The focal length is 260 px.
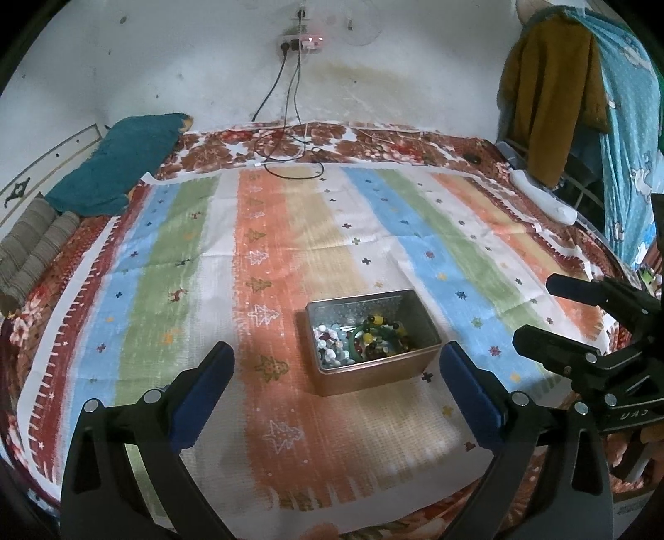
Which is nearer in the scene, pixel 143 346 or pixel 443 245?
pixel 143 346

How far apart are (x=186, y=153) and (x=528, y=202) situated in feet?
4.591

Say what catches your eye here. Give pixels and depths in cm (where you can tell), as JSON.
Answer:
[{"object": "teal pillow", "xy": [120, 162]}, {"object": "open metal tin", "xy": [419, 366], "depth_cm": 27.8}, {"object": "green bangle", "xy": [356, 339]}, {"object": "striped cloth", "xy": [270, 233], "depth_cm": 48.4}]

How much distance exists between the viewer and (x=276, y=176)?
674 mm

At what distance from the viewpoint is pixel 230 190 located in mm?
597

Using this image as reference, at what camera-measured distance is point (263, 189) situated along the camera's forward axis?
613mm

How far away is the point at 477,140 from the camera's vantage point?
1.053 metres

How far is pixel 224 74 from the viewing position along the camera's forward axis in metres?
0.731

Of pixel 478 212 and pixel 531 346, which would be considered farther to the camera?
pixel 478 212

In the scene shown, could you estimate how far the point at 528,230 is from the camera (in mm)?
652

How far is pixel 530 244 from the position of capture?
1.942 feet

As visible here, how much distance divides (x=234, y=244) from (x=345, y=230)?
0.733ft

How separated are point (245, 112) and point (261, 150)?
0.283 meters

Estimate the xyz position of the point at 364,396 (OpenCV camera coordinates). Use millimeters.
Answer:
(33, 143, 273)

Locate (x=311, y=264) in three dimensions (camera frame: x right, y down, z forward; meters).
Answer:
(-0.042, -0.016, 0.434)

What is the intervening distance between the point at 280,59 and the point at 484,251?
102.2 centimetres

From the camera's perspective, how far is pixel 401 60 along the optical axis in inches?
32.51

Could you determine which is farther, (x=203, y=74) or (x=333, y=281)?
(x=203, y=74)
